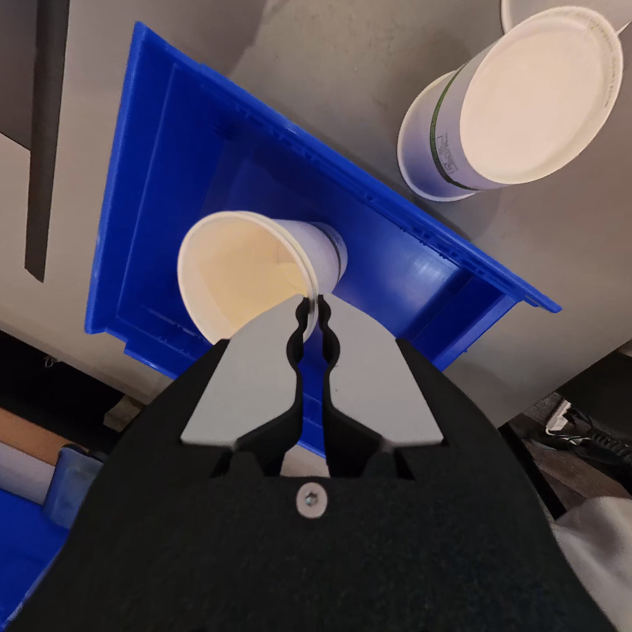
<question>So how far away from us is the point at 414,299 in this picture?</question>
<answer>Roughly 277 millimetres.</answer>
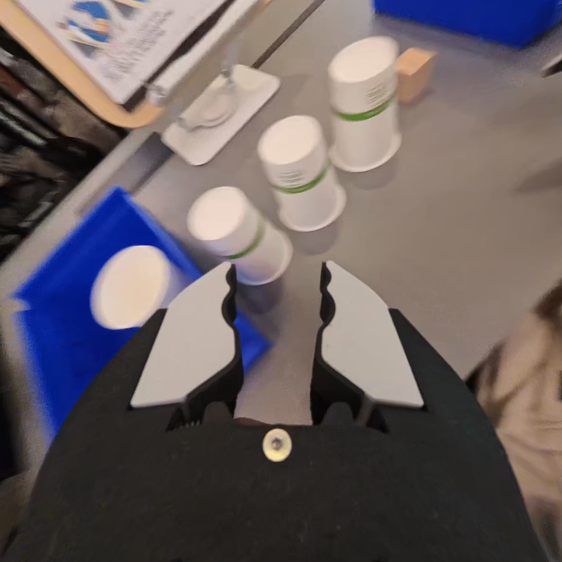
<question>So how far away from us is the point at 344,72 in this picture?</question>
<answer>Roughly 244 millimetres.</answer>
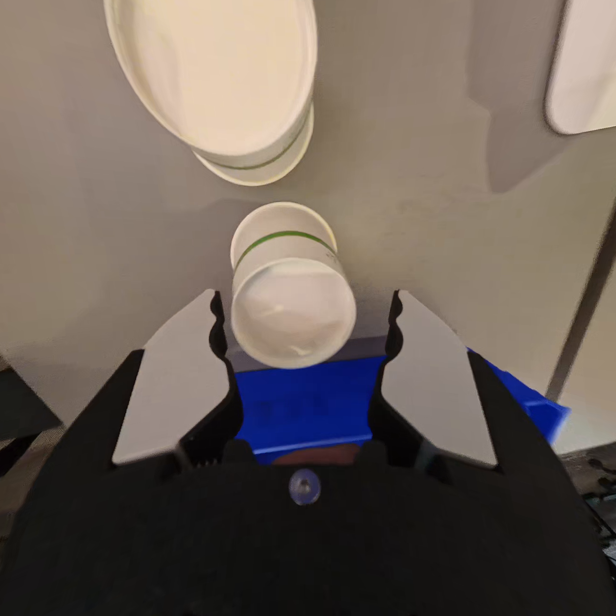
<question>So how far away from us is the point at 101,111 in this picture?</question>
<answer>Roughly 166 millimetres.</answer>
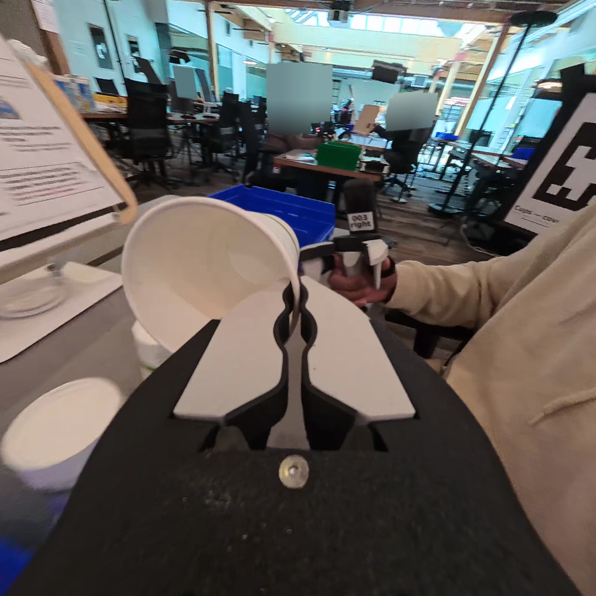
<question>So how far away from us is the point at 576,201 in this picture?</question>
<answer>Roughly 539 millimetres.</answer>
